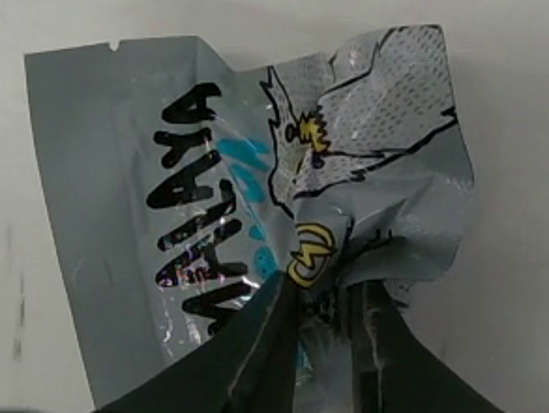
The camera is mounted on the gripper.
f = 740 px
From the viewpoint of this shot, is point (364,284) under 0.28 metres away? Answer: yes
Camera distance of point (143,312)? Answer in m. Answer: Around 0.157 metres.
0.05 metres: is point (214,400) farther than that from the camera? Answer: yes
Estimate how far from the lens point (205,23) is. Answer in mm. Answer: That's 175 millimetres.
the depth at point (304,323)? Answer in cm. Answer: Roughly 14.0 centimetres.
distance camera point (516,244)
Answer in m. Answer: Point (516,244) sits about 0.158 metres away.
